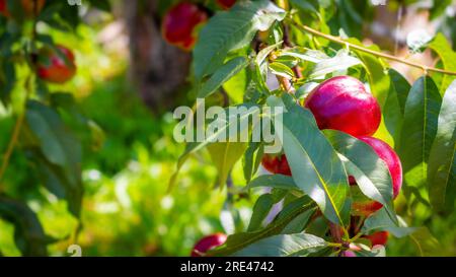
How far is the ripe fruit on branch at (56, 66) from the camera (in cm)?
191.8
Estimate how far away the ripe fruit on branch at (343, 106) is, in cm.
120.4
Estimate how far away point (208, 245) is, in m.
1.507
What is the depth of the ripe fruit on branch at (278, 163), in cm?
121.2
